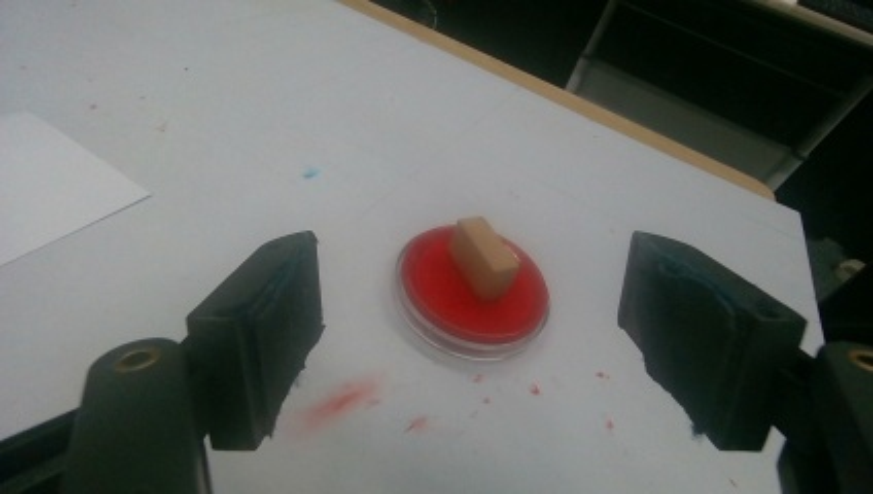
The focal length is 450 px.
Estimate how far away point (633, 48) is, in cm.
150.0
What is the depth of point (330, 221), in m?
0.253
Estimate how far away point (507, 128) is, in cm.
38.6
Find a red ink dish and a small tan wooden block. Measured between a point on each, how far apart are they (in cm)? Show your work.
Red ink dish: pixel (482, 330), depth ≈ 20.4 cm
Small tan wooden block: pixel (486, 262), depth ≈ 20.6 cm
Difference across the image ≈ 3.1 cm
Depth difference = 20.6 − 20.4 = 0.2 cm
Distance = √(difference across the image² + depth difference²) = √(3.1² + 0.2²) = 3.1 cm
